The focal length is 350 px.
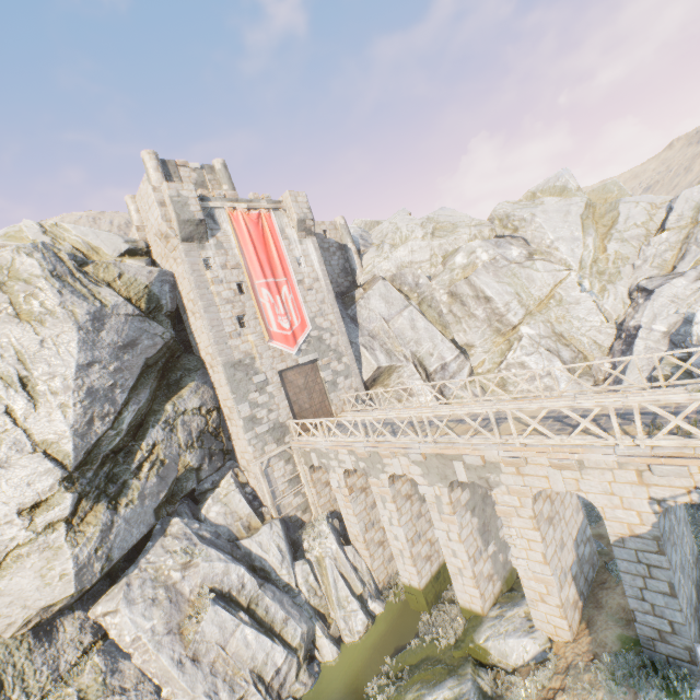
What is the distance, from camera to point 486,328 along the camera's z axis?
2686 centimetres

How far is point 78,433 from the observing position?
43.3ft

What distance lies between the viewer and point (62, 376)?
13555 mm

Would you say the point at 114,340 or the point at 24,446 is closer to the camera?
the point at 24,446

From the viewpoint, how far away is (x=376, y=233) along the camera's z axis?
33406mm

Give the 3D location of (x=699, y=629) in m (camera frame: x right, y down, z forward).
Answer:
(9.65, 7.72, 9.66)

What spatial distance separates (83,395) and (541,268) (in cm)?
2868

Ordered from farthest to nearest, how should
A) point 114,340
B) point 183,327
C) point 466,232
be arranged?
point 466,232
point 183,327
point 114,340

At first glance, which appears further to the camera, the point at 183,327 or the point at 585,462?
the point at 183,327

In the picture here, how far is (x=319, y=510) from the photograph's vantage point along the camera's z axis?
65.0 feet

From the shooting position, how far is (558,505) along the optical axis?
479 inches

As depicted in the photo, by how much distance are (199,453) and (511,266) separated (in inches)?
980

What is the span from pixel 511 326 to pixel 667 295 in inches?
342

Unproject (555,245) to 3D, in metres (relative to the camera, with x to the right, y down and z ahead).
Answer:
(15.38, -7.83, 26.25)

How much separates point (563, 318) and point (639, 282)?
487 centimetres

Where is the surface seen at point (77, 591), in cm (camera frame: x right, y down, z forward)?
(-956, 845, 1226)

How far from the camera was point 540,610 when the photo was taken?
11.5 metres

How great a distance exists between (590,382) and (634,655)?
16893 mm

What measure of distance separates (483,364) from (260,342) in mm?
16654

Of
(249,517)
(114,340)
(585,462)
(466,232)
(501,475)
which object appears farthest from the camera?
(466,232)

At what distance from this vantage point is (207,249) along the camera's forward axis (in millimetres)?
18641

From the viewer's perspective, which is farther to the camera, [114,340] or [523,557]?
[114,340]

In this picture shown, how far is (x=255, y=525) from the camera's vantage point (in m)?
17.6
